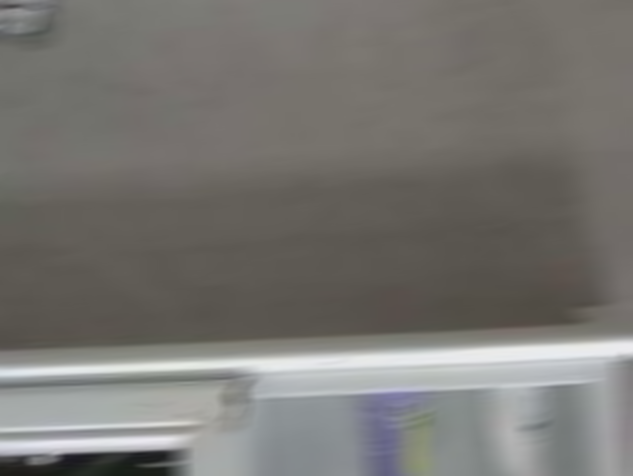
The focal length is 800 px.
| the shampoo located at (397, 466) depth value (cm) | 61.7 |
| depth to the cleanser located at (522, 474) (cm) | 62.1 |
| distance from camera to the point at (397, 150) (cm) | 69.4 |
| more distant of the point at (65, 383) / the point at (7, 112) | point at (7, 112) |
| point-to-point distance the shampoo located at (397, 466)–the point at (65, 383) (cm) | 25.6 |
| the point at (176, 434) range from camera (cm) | 61.1 |
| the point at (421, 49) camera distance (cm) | 68.8 |
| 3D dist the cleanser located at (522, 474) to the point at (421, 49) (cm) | 36.0 |
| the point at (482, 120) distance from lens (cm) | 68.4 |
